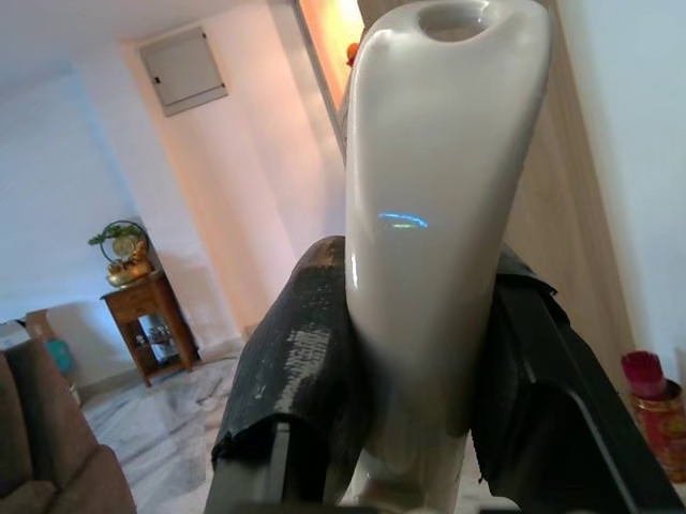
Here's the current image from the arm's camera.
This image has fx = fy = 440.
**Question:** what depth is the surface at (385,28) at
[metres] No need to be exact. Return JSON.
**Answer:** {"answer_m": 0.07}

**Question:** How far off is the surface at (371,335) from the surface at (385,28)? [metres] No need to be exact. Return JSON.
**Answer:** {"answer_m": 0.05}

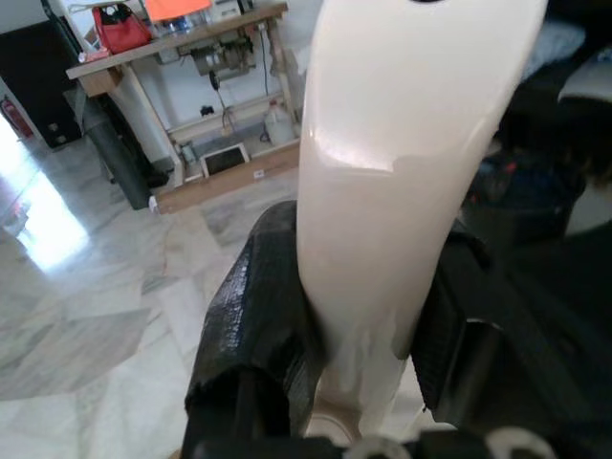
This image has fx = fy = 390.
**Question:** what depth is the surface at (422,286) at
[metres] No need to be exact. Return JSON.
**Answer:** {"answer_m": 0.07}

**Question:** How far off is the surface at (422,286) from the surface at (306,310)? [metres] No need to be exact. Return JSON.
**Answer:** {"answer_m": 0.02}

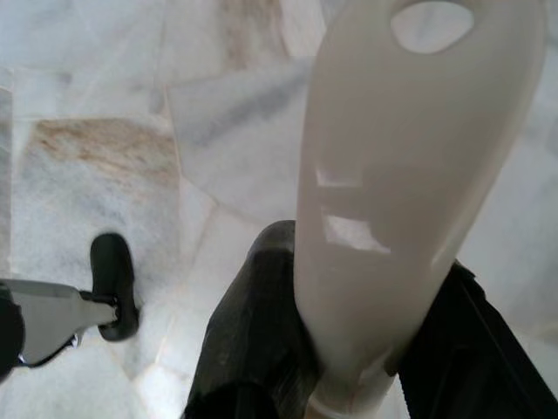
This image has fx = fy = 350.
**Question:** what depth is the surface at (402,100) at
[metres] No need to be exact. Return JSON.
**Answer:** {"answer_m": 0.08}

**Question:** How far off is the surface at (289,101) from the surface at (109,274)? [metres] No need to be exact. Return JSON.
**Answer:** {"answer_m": 0.44}

